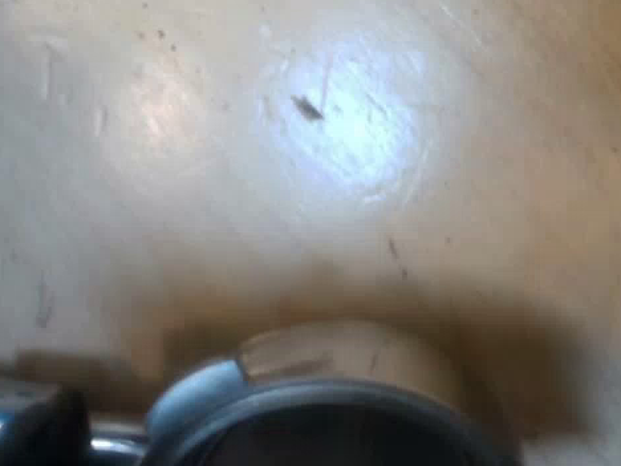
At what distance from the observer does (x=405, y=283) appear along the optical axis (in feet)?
0.430

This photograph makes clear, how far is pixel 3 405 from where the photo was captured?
0.126 metres

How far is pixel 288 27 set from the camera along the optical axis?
0.125 meters

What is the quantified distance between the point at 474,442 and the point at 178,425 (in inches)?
1.37

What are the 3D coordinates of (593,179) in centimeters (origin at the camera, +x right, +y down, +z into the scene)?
(4.3, -0.8, 12.2)

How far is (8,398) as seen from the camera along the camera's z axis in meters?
0.128

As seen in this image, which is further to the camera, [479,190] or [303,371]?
[479,190]

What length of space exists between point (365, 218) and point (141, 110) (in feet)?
0.129

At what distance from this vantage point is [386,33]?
0.402ft

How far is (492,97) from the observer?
12.2cm

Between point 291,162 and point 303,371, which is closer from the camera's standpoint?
point 303,371

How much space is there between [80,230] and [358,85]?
53 mm

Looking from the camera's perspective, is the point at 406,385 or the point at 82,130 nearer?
the point at 406,385

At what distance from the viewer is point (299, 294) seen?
0.442 feet

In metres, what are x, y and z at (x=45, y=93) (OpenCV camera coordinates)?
(-0.042, -0.022, 0.135)

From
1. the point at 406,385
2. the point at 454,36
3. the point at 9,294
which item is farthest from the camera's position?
the point at 9,294

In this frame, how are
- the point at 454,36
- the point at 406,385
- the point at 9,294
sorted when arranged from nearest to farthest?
the point at 406,385 < the point at 454,36 < the point at 9,294

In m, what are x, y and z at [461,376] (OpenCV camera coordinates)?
(0.025, 0.024, 0.133)

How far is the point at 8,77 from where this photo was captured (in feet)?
0.443

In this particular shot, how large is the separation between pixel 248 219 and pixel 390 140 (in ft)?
0.087

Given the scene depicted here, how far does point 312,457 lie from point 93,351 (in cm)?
4.4

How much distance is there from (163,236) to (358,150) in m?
0.036

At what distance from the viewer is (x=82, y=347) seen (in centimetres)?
14.4
